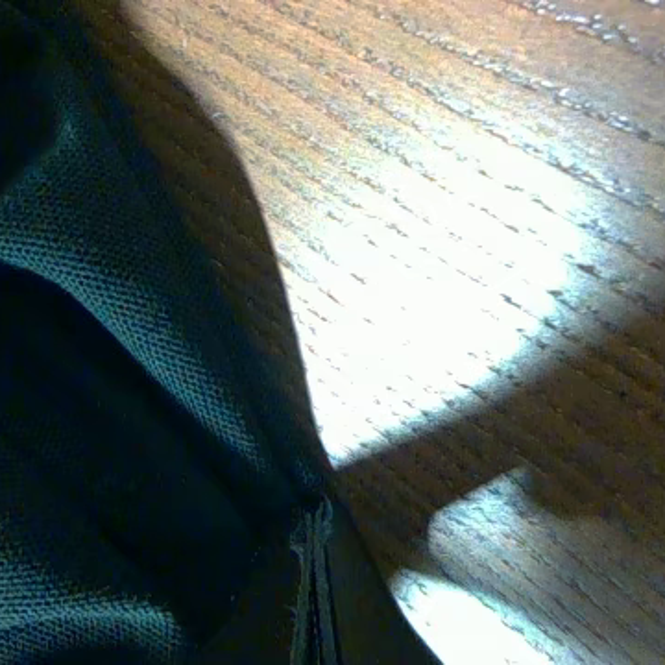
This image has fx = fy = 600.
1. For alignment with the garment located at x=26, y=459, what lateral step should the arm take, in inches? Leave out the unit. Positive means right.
-1.7
